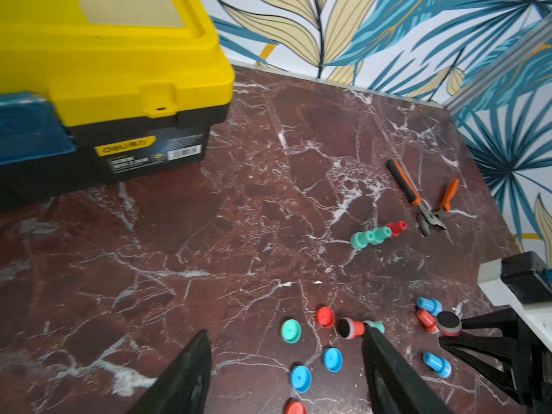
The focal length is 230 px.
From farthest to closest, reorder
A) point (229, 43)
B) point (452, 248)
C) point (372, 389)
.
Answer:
point (452, 248) → point (229, 43) → point (372, 389)

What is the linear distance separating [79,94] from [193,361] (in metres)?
0.194

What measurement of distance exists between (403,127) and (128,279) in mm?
666

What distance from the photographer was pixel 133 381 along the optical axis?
0.246m

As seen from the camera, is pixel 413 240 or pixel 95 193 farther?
pixel 413 240

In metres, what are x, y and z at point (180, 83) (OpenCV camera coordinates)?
(-0.083, -0.102, 0.208)

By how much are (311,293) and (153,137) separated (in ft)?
0.922

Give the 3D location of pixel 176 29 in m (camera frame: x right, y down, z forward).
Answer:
(-0.083, -0.140, 0.199)

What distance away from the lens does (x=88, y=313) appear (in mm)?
254

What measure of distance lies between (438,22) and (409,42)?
0.209 ft

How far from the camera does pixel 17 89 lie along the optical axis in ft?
0.526

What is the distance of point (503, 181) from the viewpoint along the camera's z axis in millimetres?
669

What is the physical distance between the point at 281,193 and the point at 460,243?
447mm

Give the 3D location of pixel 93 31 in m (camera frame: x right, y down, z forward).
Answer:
(-0.128, -0.115, 0.169)

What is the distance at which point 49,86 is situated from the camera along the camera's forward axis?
16.7 centimetres

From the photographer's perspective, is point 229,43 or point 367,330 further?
point 229,43

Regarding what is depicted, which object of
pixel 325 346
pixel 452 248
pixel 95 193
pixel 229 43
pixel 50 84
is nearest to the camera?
pixel 50 84

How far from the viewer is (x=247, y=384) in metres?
0.277

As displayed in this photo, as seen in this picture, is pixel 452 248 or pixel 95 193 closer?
pixel 95 193

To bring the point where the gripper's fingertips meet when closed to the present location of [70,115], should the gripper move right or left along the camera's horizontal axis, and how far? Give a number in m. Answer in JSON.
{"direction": "left", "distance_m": 0.159}

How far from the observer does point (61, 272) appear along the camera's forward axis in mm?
259

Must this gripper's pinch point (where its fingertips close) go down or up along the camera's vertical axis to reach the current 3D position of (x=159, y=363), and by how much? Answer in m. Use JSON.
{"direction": "down", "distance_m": 0.108}

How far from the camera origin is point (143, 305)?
272 mm

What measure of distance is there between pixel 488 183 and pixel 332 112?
59.3 cm

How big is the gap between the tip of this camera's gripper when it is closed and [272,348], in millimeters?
238

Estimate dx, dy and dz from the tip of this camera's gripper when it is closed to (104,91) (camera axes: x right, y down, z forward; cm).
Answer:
(-13.4, -13.1, 8.6)

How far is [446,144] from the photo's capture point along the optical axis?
658 mm
